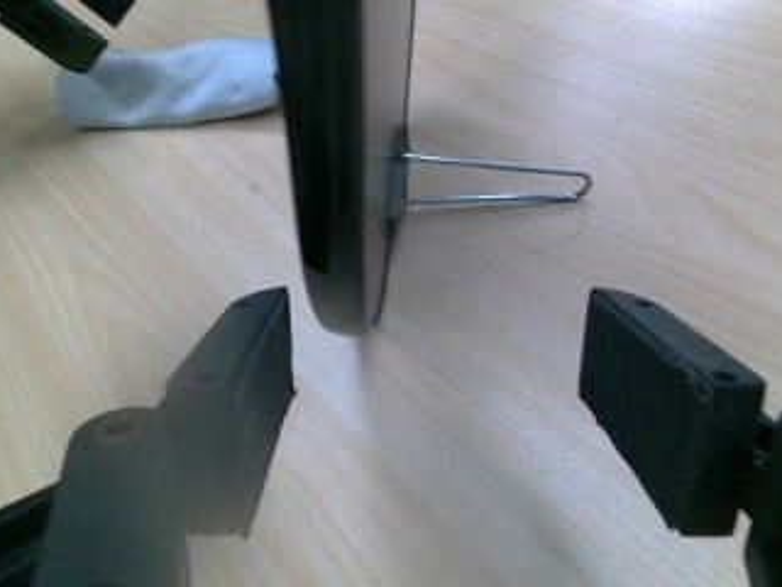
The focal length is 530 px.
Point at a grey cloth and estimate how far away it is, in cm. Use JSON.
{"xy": [191, 84], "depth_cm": 26.9}
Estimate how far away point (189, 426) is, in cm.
6.6
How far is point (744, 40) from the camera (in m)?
0.245
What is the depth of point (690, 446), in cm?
7.1
